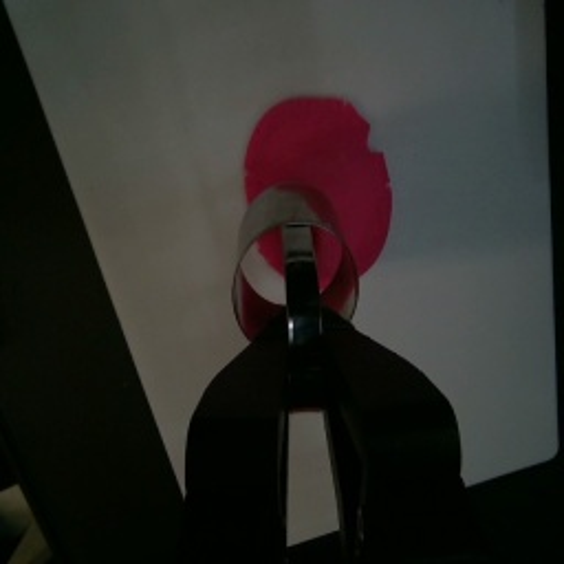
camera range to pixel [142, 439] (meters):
0.266
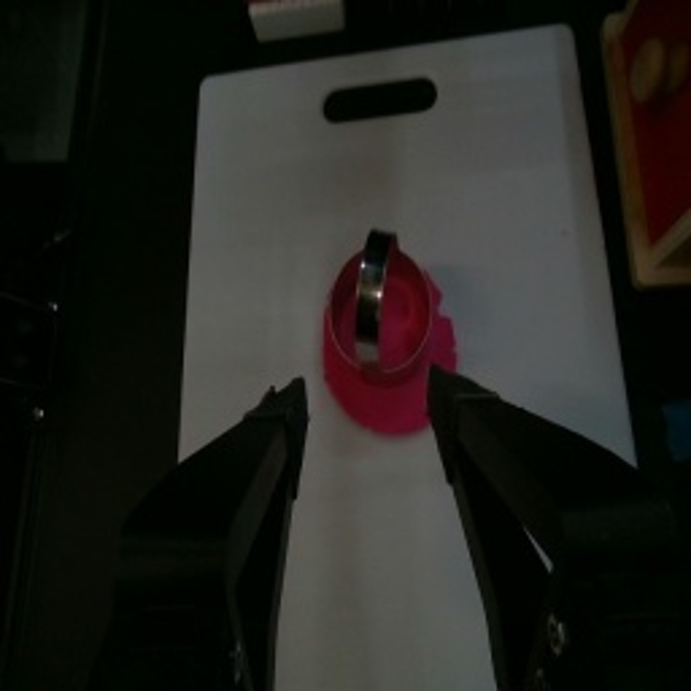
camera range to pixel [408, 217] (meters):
0.300
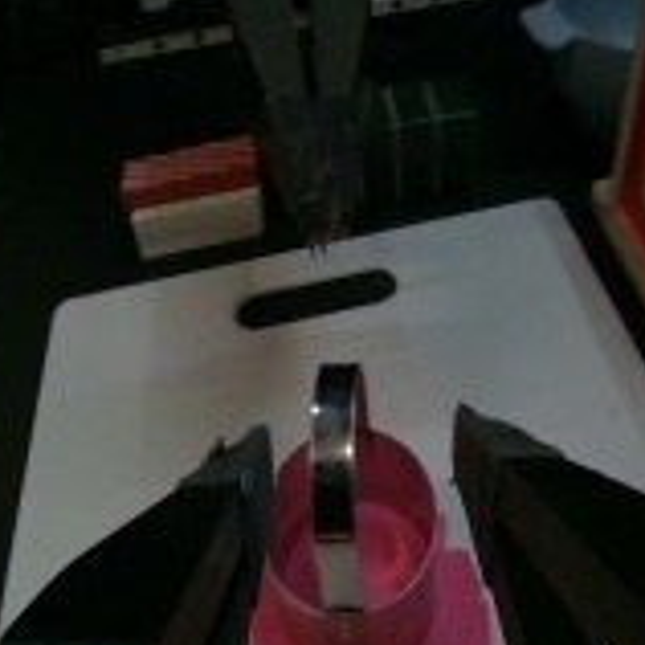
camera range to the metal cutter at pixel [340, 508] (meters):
0.173
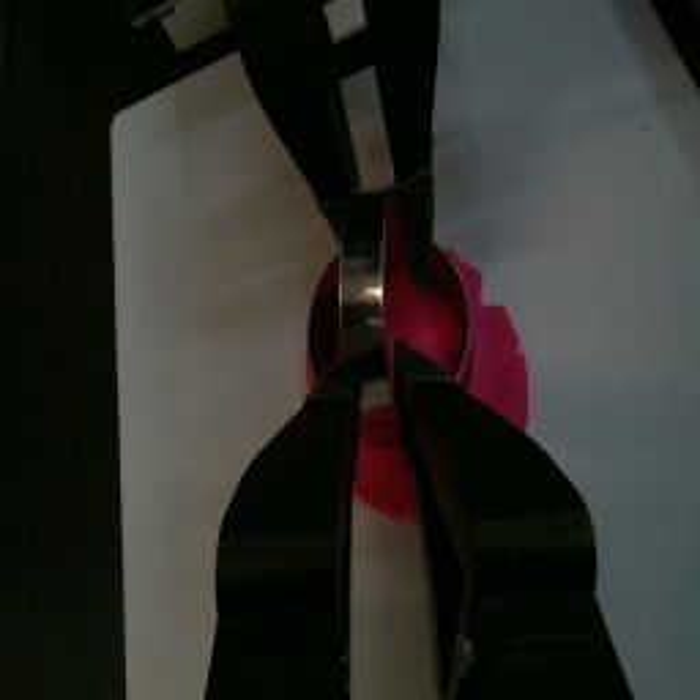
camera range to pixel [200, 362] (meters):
0.198
